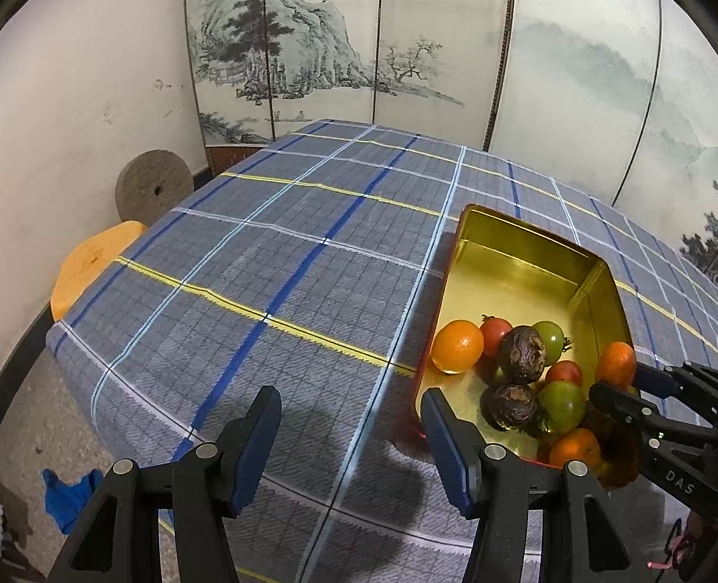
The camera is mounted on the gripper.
Measured from the camera, the spot at pixel (451, 229) is 32.9 cm away.
The distance between the camera and the spot at pixel (152, 251) comes out to 28.5 cm.
Along the camera's viewing axis, the spot at pixel (577, 197) is 47.9 cm out.
In camera coordinates, the spot at pixel (454, 121) has a depth of 84.6 cm.
Relative to the camera, the spot at pixel (339, 265) sits at a depth of 27.6 cm.
Of the pair the spot at pixel (334, 318) and the spot at pixel (264, 129), the one farther out is the spot at pixel (264, 129).
The straight-line distance between the spot at pixel (339, 265) and the spot at pixel (451, 229) is 14.4 cm.
